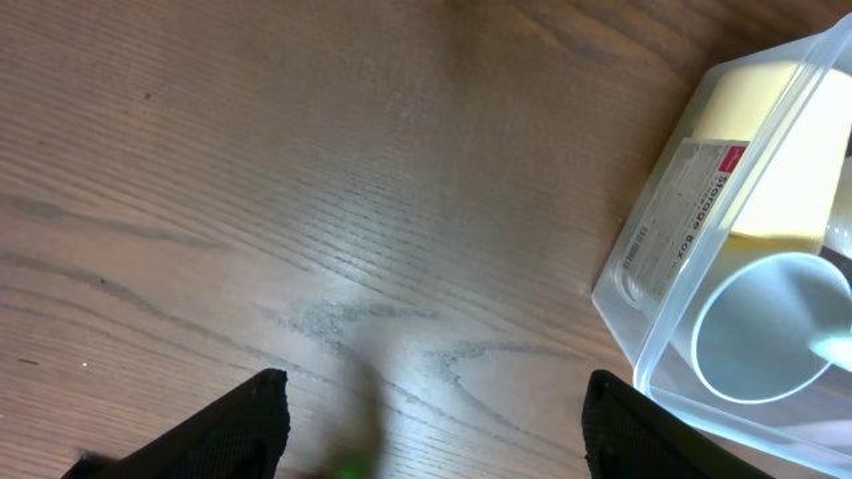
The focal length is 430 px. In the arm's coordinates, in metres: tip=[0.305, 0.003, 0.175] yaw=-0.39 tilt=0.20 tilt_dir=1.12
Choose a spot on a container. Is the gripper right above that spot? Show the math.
Container: at (779, 128)
Going straight down, the gripper lands at: (424, 218)
Error right in the picture ≈ 0.137 m
Error up in the picture ≈ 0.058 m
Picture right, in the arm's axes = (cos(yaw), sin(yaw)) = (cos(-0.39), sin(-0.39)) = (0.925, -0.380)
Picture up, in the arm's axes = (-sin(yaw), cos(yaw)) = (0.380, 0.925)
Move = error right × picture right + error up × picture up = 0.137 × (0.925, -0.380) + 0.058 × (0.380, 0.925) = (0.149, 0.002) m
Goal = tip + move = (0.305, 0.003) + (0.149, 0.002) = (0.454, 0.005) m
Distance to move = √(0.149² + 0.002²) = 0.149 m
Lined up (within 0.02 m)? 0.149 ≥ 0.02, so no
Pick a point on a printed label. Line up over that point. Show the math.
Printed label: at (706, 160)
Going straight down, the gripper lands at: (424, 218)
Error right in the picture ≈ 0.137 m
Error up in the picture ≈ 0.043 m
Picture right, in the arm's axes = (cos(yaw), sin(yaw)) = (cos(-0.39), sin(-0.39)) = (0.925, -0.380)
Picture up, in the arm's axes = (-sin(yaw), cos(yaw)) = (0.380, 0.925)
Move = error right × picture right + error up × picture up = 0.137 × (0.925, -0.380) + 0.043 × (0.380, 0.925) = (0.143, -0.012) m
Goal = tip + move = (0.305, 0.003) + (0.143, -0.012) = (0.448, -0.009) m
Distance to move = √(0.143² + (-0.012)²) = 0.144 m
Already lined up (within 0.02 m)? 0.144 ≥ 0.02, so no
